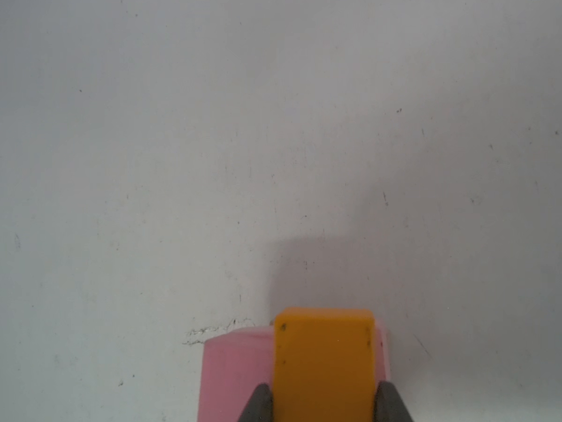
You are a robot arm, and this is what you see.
For the orange slab @ [323, 356] and point [334, 103], which is farther from the camera? Answer in a sentence. Point [334, 103] is the farther one.
How much distance separates the camera from point [352, 186]? Answer in a sentence. It's about 14.1 cm away.
How much distance separates the camera from point [355, 141]? Tell me briefly. Roughly 14.4 cm from the viewpoint.
Does point [77, 411] fall at a range of less than 40 cm from the camera? Yes.
What distance is point [111, 11] from the camera at? Tell me briefly. About 21.8 cm.
Measure the straight-line distance from the orange slab @ [323, 356] to point [111, 11]. Tell me briefly. Estimated: 24.1 cm.
What is the Euclidean distance between point [234, 301] and point [334, 103]? Tell me briefly. About 10.2 cm apart.
What's the z-distance of point [234, 301] from the camera? Answer in a sentence. Its depth is about 15.2 cm.
